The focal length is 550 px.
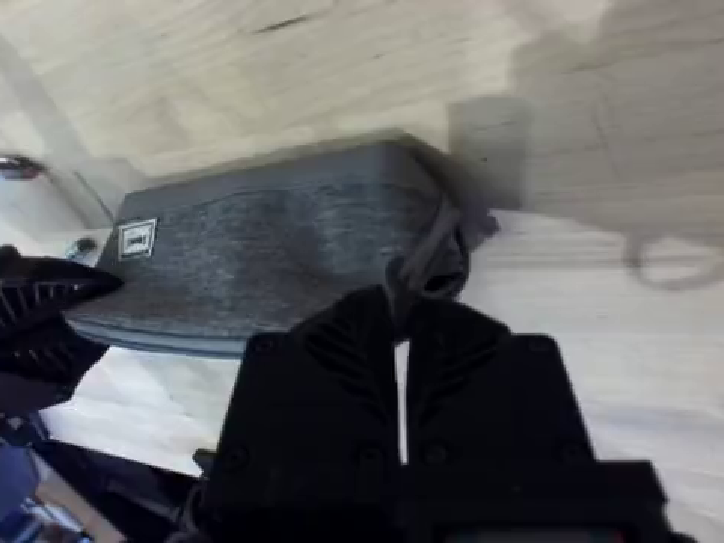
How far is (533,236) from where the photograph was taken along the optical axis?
0.805 ft

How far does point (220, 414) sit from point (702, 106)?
0.47m

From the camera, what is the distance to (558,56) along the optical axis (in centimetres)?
19.1

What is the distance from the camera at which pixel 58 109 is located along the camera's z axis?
13.60 inches

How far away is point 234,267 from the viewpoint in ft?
0.83

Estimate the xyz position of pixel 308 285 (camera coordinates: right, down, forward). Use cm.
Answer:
(-2.2, 0.6, 22.7)

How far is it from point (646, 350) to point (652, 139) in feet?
0.36

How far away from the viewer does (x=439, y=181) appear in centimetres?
24.9

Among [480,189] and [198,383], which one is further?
[198,383]

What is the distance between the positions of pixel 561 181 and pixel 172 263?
191mm

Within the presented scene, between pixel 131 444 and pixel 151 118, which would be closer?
pixel 151 118

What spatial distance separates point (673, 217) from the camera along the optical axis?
209 millimetres

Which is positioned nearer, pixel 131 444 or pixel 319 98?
pixel 319 98

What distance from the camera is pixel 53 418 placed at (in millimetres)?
800

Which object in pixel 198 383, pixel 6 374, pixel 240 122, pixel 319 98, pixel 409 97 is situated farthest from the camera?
pixel 198 383

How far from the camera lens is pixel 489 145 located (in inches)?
8.92

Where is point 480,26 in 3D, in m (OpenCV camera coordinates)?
(0.043, -0.089, 0.197)

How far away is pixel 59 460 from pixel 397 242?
141.8 cm

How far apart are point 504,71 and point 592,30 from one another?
0.110ft

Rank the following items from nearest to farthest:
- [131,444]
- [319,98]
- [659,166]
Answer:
[659,166], [319,98], [131,444]

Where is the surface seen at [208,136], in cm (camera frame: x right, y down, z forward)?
(-8.1, -7.2, 29.9)

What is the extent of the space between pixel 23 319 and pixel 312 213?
0.19 m

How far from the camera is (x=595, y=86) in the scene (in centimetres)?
19.2
